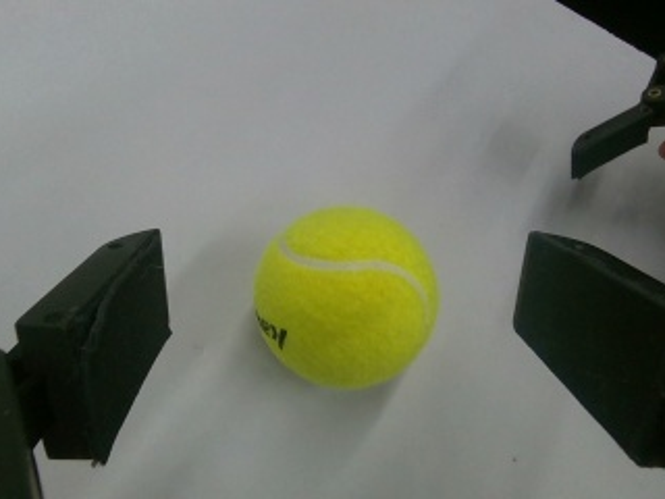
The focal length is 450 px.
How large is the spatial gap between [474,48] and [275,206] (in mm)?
204

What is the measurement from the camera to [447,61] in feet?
1.013

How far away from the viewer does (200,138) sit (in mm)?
223

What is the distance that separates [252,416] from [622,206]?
0.258m

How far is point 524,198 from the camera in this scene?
0.891 ft

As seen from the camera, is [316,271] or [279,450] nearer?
[316,271]

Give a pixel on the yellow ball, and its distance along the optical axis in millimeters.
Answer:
(346, 298), 136 millimeters

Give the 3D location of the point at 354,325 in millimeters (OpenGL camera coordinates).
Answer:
(6, -23, -137)

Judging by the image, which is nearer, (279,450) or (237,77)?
(279,450)

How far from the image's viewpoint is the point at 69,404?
0.214 ft

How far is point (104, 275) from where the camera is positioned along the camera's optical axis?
75mm

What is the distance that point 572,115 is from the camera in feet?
1.051

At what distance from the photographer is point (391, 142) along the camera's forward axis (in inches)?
10.30

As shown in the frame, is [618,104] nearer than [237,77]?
No

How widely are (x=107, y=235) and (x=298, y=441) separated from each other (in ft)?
0.382

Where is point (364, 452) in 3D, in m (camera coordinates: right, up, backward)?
(0.012, -0.080, -0.179)

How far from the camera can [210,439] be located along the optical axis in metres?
0.163

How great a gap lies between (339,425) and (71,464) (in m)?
0.098
